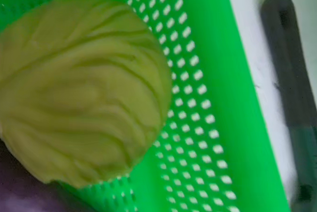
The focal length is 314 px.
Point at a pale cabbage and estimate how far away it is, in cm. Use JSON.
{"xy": [77, 87], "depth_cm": 13.8}
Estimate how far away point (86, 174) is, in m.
0.151
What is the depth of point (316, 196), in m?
0.236
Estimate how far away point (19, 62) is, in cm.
14.6
